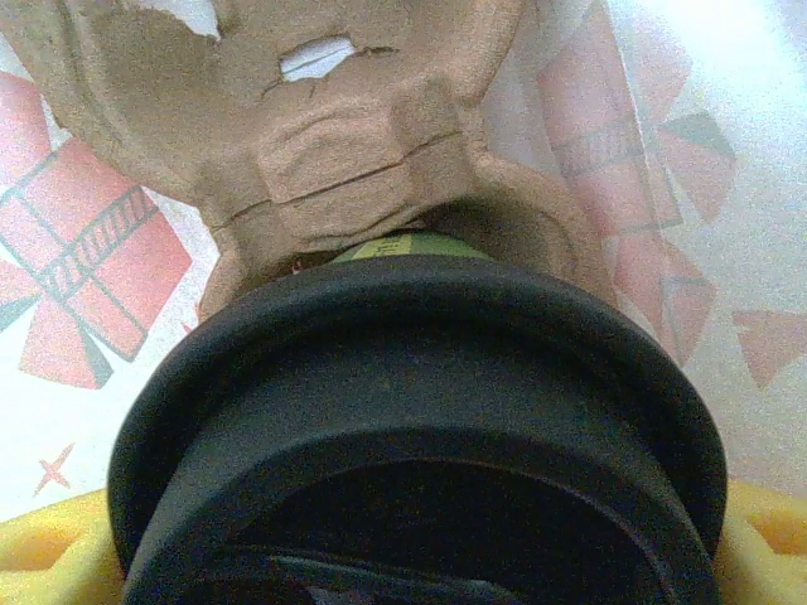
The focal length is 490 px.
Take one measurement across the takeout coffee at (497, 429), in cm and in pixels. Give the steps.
True size ≈ 7.9 cm
Endpoints: (121, 429), (715, 429)
Size in the image = 715 − 121 = 594 px
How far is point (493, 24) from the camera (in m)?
0.105
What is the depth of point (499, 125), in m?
0.148
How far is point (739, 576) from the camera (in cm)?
6.0
